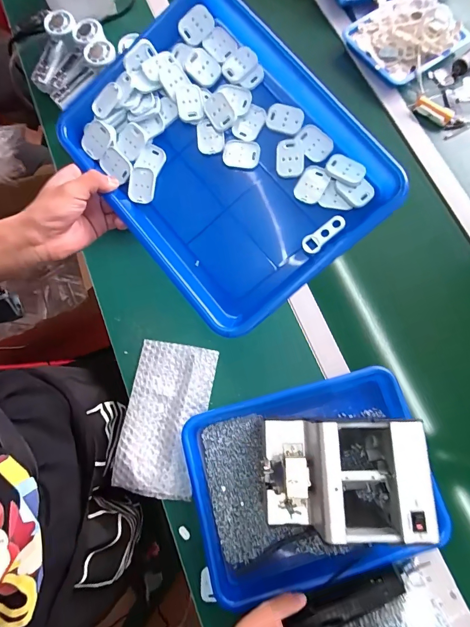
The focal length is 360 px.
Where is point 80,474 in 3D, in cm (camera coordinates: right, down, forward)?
(-19.1, 20.0, 45.5)

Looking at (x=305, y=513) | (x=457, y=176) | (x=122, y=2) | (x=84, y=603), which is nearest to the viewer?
(x=305, y=513)

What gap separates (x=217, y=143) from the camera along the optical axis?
15.97 inches

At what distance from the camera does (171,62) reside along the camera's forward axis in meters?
0.404

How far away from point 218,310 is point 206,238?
8.5cm

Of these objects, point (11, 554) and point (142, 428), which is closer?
point (11, 554)

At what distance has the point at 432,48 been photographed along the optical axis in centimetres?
69.1

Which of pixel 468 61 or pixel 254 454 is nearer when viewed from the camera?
pixel 254 454

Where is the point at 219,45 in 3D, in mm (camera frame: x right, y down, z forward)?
(-18, -306, 403)

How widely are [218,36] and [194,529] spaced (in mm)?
637

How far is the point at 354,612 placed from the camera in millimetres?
456

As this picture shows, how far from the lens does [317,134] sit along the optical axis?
383mm

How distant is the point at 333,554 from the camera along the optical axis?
0.507 metres

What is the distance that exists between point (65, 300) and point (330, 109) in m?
0.902

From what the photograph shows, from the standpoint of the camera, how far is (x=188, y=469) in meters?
0.540

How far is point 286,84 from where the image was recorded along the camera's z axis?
39.3cm

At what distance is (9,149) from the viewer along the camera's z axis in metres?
0.771

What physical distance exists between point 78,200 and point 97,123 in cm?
10.6

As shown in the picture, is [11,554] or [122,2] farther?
[122,2]

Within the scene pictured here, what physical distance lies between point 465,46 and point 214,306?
2.500ft

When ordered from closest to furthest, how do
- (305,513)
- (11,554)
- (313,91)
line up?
(11,554) < (313,91) < (305,513)

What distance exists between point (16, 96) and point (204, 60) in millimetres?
872

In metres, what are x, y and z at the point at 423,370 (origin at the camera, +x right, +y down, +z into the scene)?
(0.543, 0.163, 1.042)
